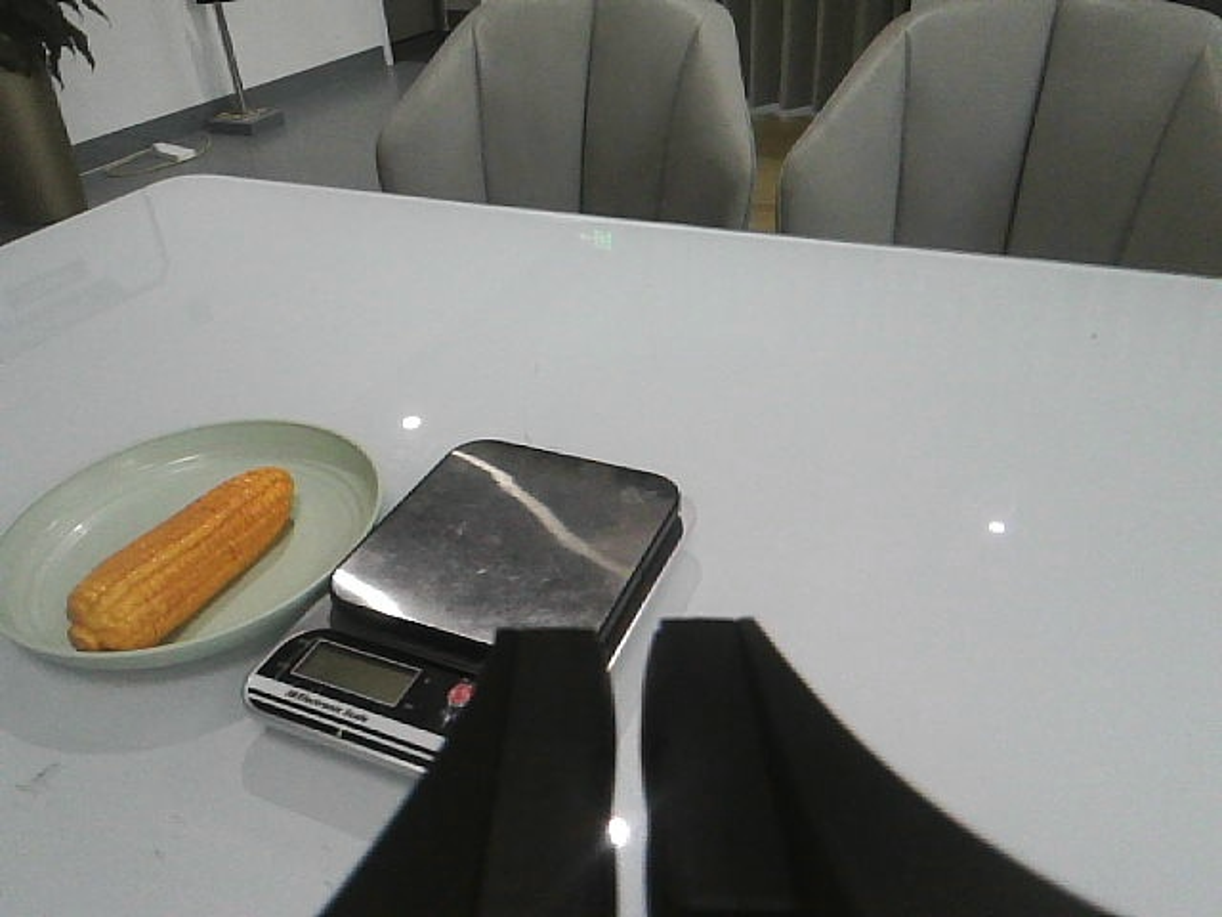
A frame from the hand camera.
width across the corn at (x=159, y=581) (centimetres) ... 5
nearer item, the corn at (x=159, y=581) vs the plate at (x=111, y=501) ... corn
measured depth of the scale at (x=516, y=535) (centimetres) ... 46
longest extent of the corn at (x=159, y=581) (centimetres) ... 13
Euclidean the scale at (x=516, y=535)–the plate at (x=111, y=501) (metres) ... 0.26
